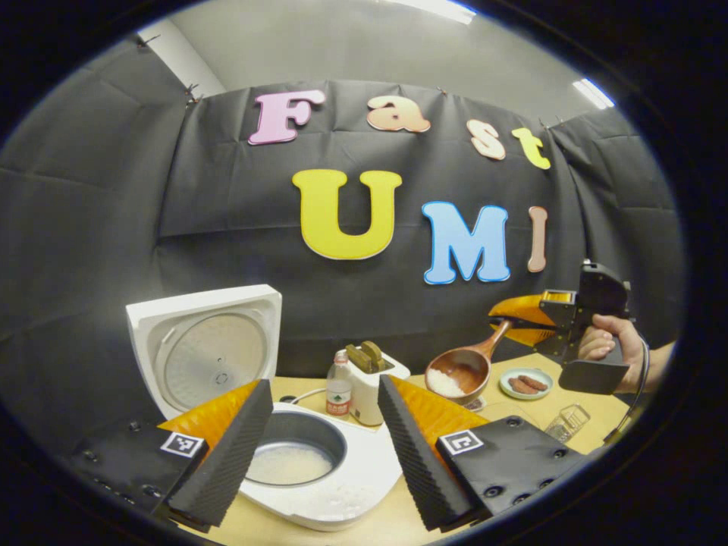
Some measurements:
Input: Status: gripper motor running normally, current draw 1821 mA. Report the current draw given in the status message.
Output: 1821 mA
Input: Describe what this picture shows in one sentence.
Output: A fisheye view past two gripper jaws shows a table with an open rice cooker, a toaster holding bread, a bottle and a plate of food, while a hand-held gripper on the right holds a wooden ladle of white food in front of a black backdrop with colourful letters.
Input: Is the pot at (294, 459) located more distant from the camera compared to the toaster at (371, 381)?
Output: No
Input: In three-dimensional space, how far apart are the pot at (294, 459) and the toaster at (371, 381) (cm)? Number only.
Output: 27.1
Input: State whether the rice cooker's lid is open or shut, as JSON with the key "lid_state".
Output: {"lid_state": "open"}
